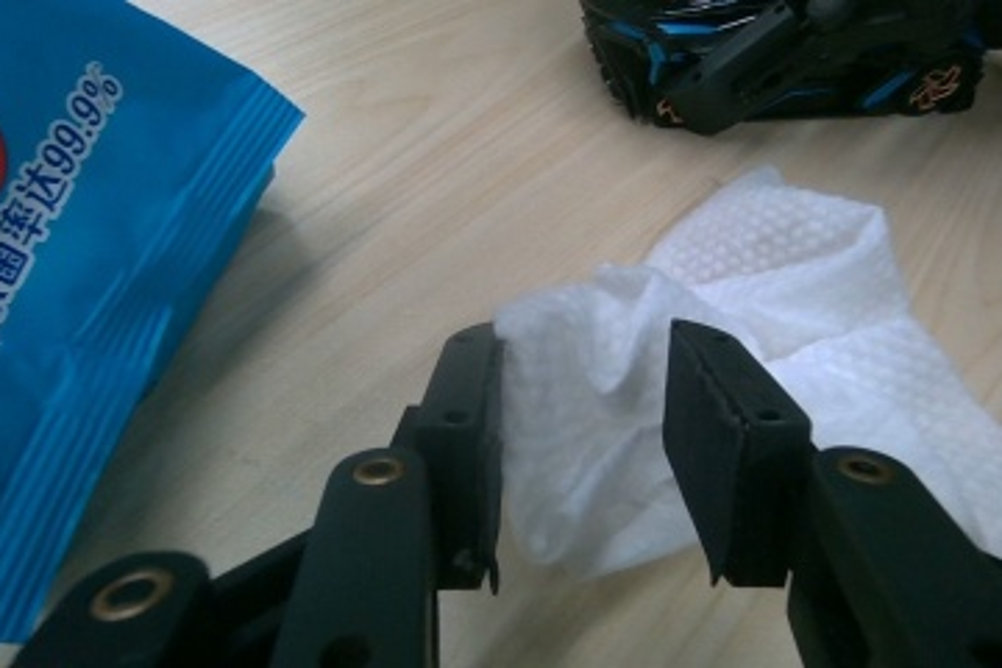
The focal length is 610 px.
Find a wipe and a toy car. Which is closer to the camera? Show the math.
Wipe: pixel (112, 132), depth ≈ 10.7 cm
Toy car: pixel (711, 62), depth ≈ 17.8 cm
Compare the depths: 10.7 < 17.8
Closer to the camera: wipe
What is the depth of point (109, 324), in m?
0.11
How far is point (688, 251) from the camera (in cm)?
16.3
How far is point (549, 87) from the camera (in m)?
0.20
